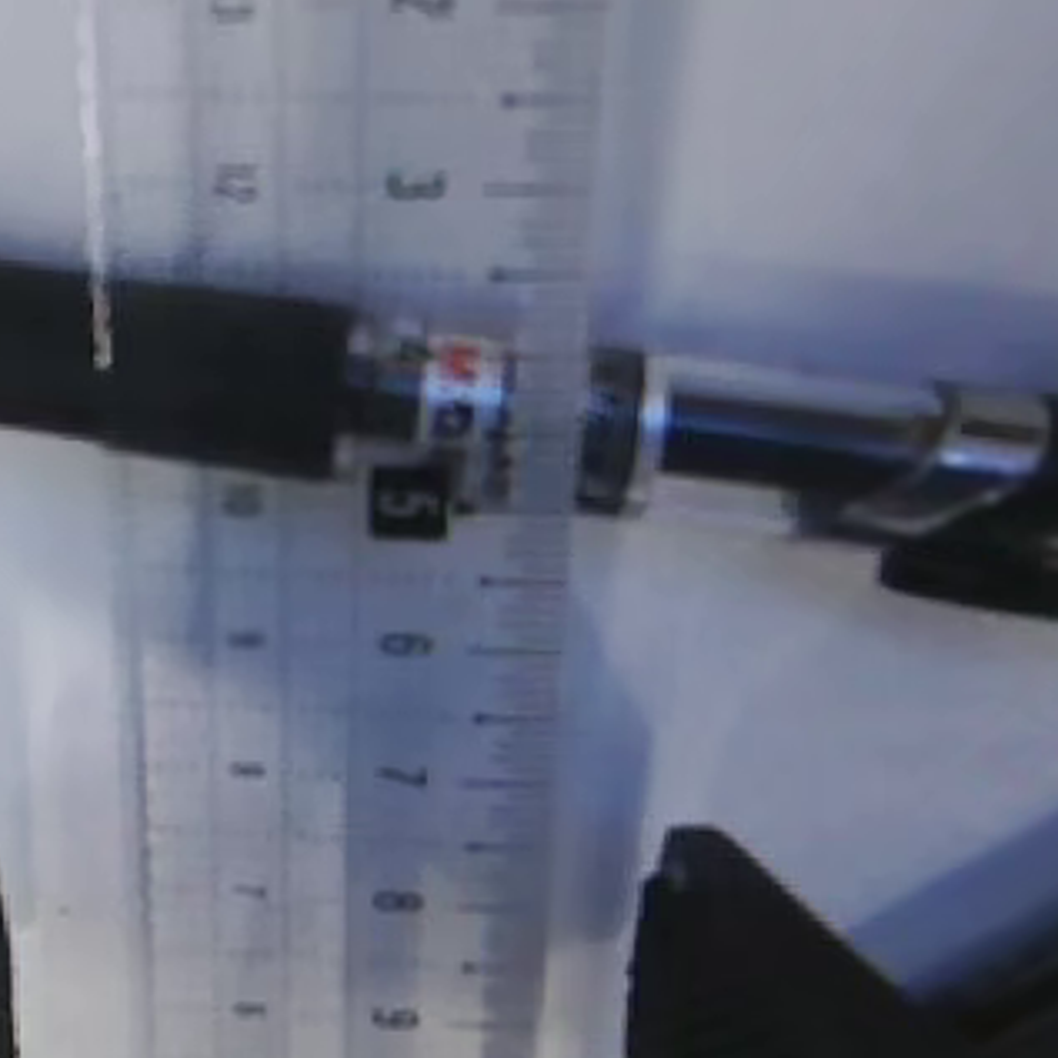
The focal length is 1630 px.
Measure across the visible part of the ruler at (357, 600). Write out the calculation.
Actual span ≈ 3.1 cm
Edges: (128, 600), (565, 600)
Span in the image = 565 − 128 = 437 px
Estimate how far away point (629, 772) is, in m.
0.12
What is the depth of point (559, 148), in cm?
10.3
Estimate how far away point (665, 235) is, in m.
0.11
